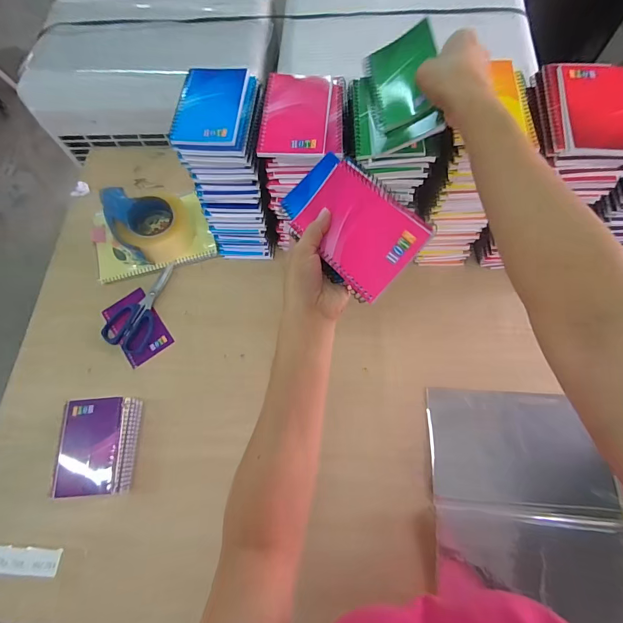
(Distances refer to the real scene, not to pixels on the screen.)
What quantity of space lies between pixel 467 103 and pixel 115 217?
591 mm

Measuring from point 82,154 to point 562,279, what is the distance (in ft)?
3.278

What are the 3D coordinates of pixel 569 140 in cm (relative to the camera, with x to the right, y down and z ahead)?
(29.0, -19.2, 41.7)

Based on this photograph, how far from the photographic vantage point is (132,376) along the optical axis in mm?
626

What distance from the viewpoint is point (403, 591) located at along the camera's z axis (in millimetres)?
500

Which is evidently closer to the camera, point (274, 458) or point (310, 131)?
point (274, 458)

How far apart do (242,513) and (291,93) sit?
481 mm

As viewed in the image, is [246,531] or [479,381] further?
[479,381]

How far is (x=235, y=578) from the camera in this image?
0.959 feet

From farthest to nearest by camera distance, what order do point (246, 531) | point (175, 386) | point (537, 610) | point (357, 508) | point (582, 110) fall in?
point (175, 386) > point (357, 508) > point (582, 110) > point (246, 531) > point (537, 610)

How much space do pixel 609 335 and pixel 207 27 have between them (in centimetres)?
92.3

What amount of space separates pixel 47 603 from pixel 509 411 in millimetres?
721

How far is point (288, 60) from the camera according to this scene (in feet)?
2.384

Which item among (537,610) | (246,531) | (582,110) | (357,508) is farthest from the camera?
(357,508)

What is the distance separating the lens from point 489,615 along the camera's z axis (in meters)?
0.233

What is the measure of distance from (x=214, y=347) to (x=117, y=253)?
28.1 cm

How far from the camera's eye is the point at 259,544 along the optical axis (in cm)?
30.7

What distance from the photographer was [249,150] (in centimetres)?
47.5

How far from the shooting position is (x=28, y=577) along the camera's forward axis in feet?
1.752

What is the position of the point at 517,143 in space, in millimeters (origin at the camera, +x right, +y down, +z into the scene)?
(159, -130, 287)

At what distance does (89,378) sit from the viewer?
0.623m

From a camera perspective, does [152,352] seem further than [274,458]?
Yes

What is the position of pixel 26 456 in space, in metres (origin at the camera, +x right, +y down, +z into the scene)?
(-0.445, 0.226, 0.580)
